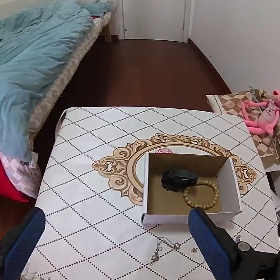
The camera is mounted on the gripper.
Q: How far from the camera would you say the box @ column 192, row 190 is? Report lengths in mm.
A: 362 millimeters or so.
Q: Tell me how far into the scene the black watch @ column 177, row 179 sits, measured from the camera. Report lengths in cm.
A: I'd estimate 33.4 centimeters.
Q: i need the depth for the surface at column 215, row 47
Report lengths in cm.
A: Roughly 148.4 centimeters.
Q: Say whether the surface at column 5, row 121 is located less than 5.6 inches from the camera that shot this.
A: No.
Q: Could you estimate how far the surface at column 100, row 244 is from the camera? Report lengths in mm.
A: About 282 millimeters from the camera.
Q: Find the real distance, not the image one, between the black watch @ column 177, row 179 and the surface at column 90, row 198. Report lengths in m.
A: I get 0.178 meters.
